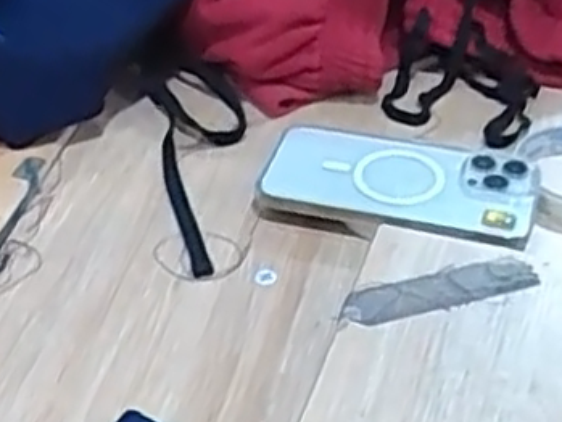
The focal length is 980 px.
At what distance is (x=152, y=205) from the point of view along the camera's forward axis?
2.021ft

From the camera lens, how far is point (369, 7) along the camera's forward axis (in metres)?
0.699

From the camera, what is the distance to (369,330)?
1.551 ft

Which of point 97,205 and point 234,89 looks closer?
point 97,205

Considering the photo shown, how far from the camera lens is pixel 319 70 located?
0.682 meters

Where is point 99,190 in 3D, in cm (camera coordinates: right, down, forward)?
(-11.6, -1.3, 62.5)

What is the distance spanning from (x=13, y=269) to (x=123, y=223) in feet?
0.241

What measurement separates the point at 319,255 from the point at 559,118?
0.218m

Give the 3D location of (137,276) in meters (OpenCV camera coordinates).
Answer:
(-0.084, 0.038, 0.569)

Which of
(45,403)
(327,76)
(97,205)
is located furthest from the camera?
(327,76)

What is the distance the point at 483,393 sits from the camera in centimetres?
44.2

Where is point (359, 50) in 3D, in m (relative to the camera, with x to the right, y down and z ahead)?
(0.055, -0.112, 0.697)

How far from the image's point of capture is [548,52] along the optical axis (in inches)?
27.91

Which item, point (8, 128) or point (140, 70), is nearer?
point (8, 128)

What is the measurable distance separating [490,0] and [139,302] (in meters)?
0.338

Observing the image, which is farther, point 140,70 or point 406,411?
point 140,70

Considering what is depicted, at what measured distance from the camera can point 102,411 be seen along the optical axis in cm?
48.6

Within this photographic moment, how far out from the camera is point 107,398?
0.494m

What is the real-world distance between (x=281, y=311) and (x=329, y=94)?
20.6 cm

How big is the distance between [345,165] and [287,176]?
0.128 feet

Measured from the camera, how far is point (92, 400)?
493mm

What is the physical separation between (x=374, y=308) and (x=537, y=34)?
1.042 feet

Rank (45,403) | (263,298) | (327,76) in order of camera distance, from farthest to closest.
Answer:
1. (327,76)
2. (263,298)
3. (45,403)
